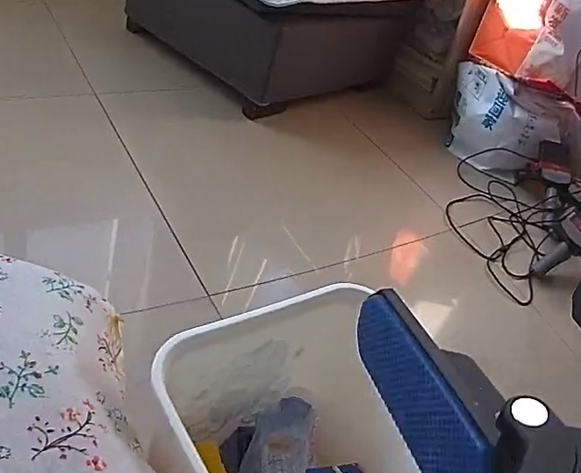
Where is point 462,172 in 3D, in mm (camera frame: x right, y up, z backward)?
(432, 140, -1288)

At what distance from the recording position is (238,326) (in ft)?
1.338

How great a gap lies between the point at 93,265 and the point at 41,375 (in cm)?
46.1

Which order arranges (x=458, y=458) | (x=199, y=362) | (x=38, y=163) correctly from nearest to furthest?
(x=458, y=458) → (x=199, y=362) → (x=38, y=163)

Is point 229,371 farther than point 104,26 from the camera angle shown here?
No

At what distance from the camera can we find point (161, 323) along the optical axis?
2.336 feet

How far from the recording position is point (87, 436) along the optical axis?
288mm

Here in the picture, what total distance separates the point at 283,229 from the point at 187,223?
0.168m

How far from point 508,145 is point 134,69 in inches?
37.31

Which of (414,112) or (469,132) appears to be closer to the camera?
(469,132)

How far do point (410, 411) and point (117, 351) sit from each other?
357 millimetres

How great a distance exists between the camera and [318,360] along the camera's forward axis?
51.7 cm

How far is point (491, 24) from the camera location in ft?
4.155

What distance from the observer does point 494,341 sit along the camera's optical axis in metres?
0.875

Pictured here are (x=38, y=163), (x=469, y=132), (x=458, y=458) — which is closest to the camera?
(x=458, y=458)

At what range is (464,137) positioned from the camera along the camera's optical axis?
1326 millimetres

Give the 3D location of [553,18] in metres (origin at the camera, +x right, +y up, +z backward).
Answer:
(0.678, 0.481, -1.142)

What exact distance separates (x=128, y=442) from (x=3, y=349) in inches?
4.09

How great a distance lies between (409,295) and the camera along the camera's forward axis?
0.903m

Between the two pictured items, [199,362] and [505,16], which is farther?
[505,16]

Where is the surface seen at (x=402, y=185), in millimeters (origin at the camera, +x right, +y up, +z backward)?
(245, 102, -1159)

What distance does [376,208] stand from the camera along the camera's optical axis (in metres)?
1.067

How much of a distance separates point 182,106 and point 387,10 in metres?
0.584
